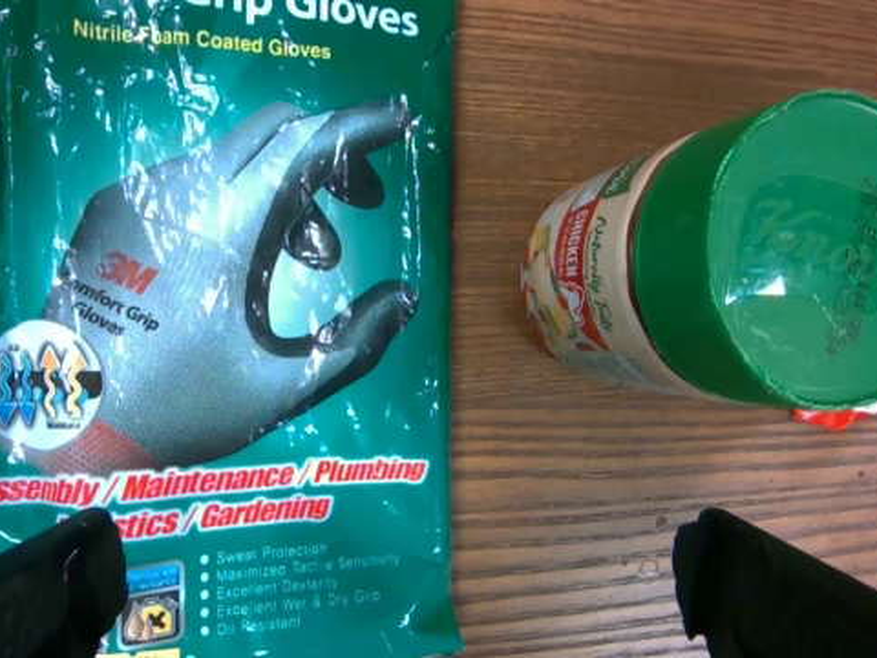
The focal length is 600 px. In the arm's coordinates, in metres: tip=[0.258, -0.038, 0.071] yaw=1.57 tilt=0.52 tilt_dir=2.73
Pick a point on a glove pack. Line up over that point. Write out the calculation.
Glove pack: at (189, 329)
Going straight down, the gripper lands at: (346, 455)
Gap right in the picture ≈ -0.042 m
Gap up in the picture ≈ 0.034 m
Picture right, in the arm's axes = (cos(yaw), sin(yaw)) = (cos(1.57), sin(1.57)) = (0.001, 1.000)
Picture up, in the arm's axes = (-sin(yaw), cos(yaw)) = (-1.000, 0.001)
Move = gap right · picture right + gap up · picture up = -0.042 · (0.001, 1.000) + 0.034 · (-1.000, 0.001) = (-0.034, -0.042) m
Goal = tip + move = (0.258, -0.038) + (-0.034, -0.042) = (0.224, -0.080) m
Distance to move = √((-0.034)² + (-0.042)²) = 0.054 m
Lined up already (within 0.02 m)? 0.054 ≥ 0.02, so no
